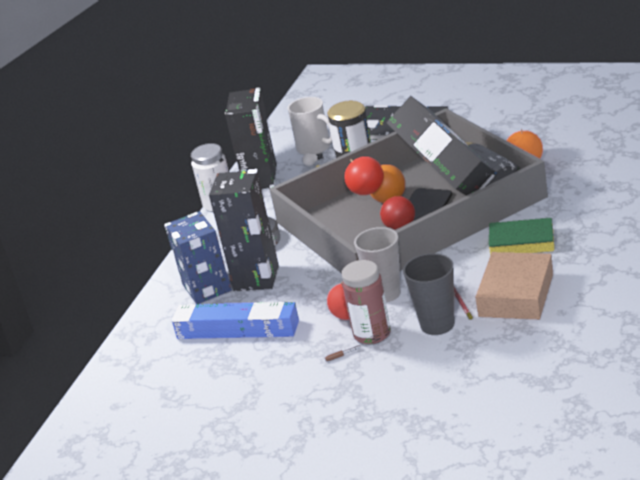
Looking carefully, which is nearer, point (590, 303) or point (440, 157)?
point (590, 303)

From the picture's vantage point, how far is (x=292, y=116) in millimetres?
2716

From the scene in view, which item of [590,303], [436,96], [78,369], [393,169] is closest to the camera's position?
[590,303]

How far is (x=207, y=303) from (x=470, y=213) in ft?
1.579

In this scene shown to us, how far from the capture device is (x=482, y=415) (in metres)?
1.997

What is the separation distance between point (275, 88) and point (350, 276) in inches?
123.21

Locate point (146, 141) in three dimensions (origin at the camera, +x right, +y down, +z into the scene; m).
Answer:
(-0.633, -0.360, 5.007)

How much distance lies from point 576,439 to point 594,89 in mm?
1048

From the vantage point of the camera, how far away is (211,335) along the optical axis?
2.275 m

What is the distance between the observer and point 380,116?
2810 millimetres

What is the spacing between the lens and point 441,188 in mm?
2545

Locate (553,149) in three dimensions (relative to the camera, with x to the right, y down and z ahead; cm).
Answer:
(44.2, -17.1, 259.8)

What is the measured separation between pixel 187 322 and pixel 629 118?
38.27 inches

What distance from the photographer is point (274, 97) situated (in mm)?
5125

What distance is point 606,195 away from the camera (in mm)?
2431

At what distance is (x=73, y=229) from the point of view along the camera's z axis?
456.0 centimetres

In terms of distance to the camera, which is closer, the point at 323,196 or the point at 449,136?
the point at 449,136
